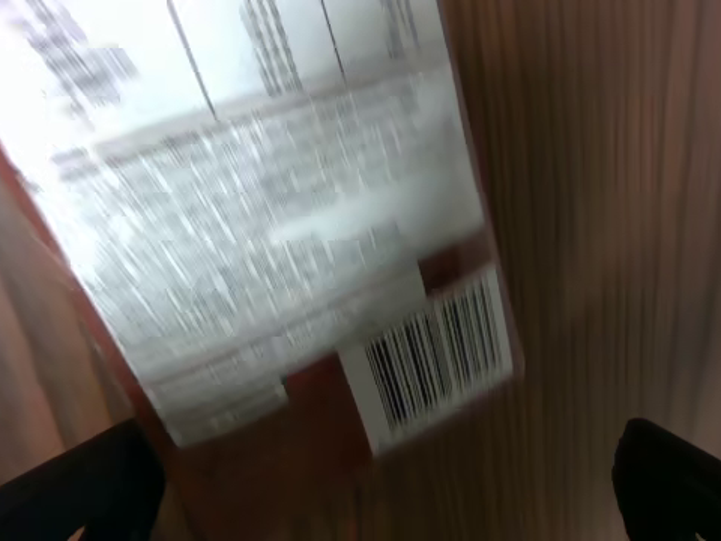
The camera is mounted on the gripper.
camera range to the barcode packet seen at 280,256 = 8.1 cm
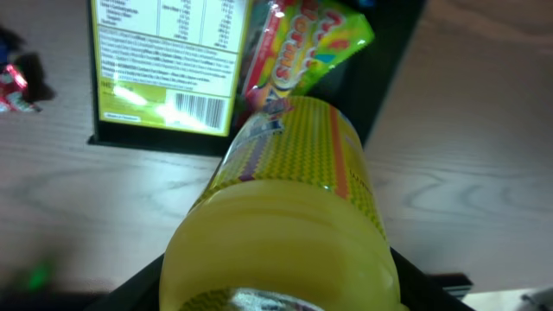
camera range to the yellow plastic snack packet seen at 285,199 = 6.3 cm
